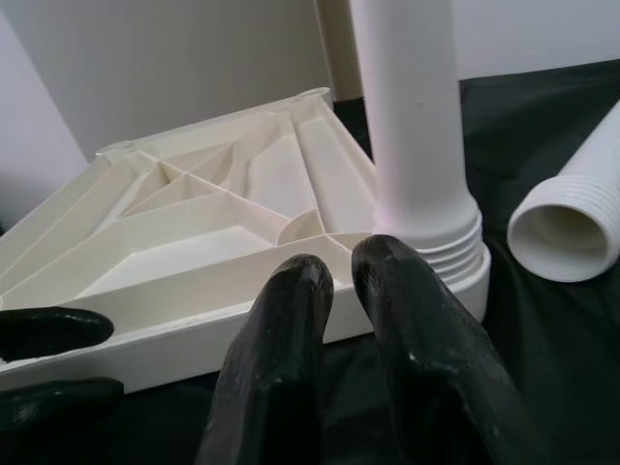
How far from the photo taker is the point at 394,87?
134 millimetres

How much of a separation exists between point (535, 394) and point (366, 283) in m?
0.108

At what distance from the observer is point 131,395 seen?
186 millimetres

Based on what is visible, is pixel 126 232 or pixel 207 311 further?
pixel 126 232

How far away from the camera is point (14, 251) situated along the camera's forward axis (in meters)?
0.262

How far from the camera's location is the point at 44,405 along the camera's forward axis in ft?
0.456

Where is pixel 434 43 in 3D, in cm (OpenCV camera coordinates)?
(4.1, -6.0, 12.7)

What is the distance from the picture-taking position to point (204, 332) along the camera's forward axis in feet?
0.582

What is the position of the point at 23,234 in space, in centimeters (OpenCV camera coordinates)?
(-20.0, 0.5, 27.2)

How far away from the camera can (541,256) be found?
204mm

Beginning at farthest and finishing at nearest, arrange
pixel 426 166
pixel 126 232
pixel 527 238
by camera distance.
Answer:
pixel 126 232 > pixel 527 238 > pixel 426 166

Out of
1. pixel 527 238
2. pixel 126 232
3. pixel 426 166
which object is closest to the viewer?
pixel 426 166

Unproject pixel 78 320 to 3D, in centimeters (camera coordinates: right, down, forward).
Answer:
(-10.4, 4.2, 17.5)

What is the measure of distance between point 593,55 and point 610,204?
14.19 inches

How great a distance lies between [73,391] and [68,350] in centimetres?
2.9

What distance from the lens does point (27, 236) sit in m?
0.273

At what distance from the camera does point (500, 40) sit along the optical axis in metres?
0.474

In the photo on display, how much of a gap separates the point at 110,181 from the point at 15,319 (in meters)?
0.245

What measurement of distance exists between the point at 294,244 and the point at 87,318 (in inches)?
3.94

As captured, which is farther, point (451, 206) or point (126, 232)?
point (126, 232)

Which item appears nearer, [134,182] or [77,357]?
[77,357]

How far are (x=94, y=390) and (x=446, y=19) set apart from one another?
186 millimetres

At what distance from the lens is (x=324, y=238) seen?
0.613ft
